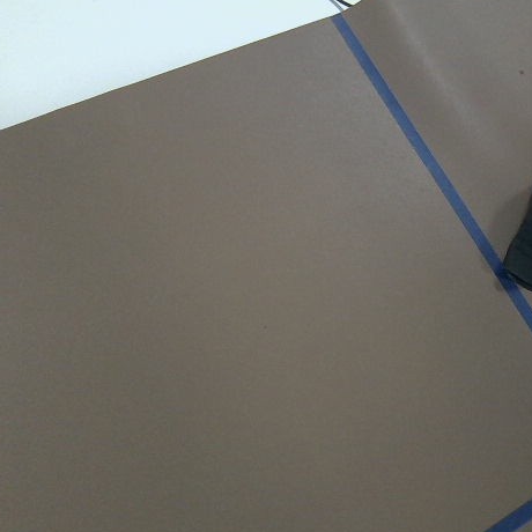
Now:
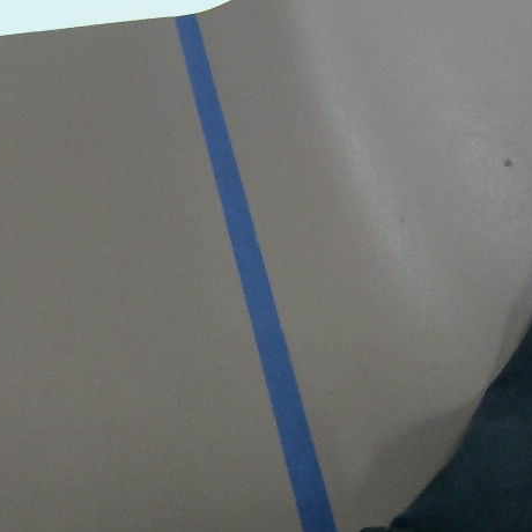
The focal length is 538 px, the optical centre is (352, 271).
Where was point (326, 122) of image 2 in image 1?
[428, 65]
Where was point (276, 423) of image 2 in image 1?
[453, 207]
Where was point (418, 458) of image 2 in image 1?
[513, 211]
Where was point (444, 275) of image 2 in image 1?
[505, 133]
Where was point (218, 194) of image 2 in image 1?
[390, 112]
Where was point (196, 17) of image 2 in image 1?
[341, 15]
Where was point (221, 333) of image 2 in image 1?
[416, 175]
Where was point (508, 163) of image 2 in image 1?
[521, 72]
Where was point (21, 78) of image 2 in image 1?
[268, 67]
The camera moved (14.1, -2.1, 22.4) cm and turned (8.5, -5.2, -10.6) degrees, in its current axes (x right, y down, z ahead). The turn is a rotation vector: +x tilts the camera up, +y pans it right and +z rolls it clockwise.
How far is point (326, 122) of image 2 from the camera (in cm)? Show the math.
In image 1: (428, 65)
Lens distortion: small
With the camera's turn undone = (428, 65) rotated by (-8.5, 5.2, 10.6) degrees = (503, 170)
Shift in x = 503 - 326 = 177 px
Pixels from centre = 503 - 352 = 151 px
Depth = (focal length * move right - pixels from centre * move ahead) / shift = (538 * 14.1 - 151 * 22.4) / 177 = (7585.8 - 3382.4) / 177 = 4203.4 / 177 = 23.7 cm
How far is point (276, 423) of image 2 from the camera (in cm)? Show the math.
In image 1: (453, 207)
Lens distortion: small
With the camera's turn undone = (453, 207) rotated by (-8.5, 5.2, 10.6) degrees = (507, 311)
Shift in x = 507 - 276 = 231 px
Pixels from centre = 507 - 352 = 155 px
Depth = (focal length * move right - pixels from centre * move ahead) / shift = (538 * 14.1 - 155 * 22.4) / 231 = (7585.8 - 3472) / 231 = 4113.8 / 231 = 17.8 cm
